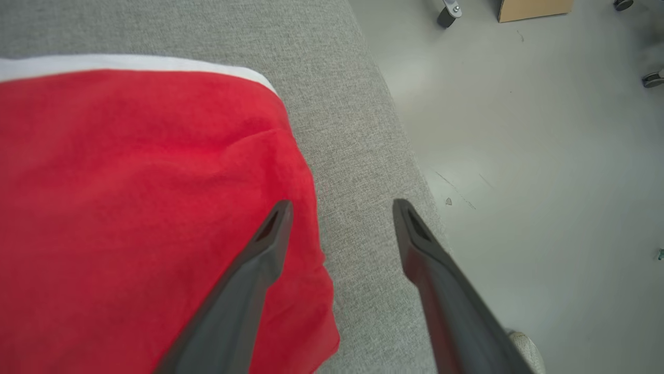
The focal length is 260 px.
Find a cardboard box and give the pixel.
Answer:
(534, 8)

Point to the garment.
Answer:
(129, 207)

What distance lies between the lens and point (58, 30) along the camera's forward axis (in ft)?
0.402

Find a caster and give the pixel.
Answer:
(446, 17)

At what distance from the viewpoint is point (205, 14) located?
0.497ft
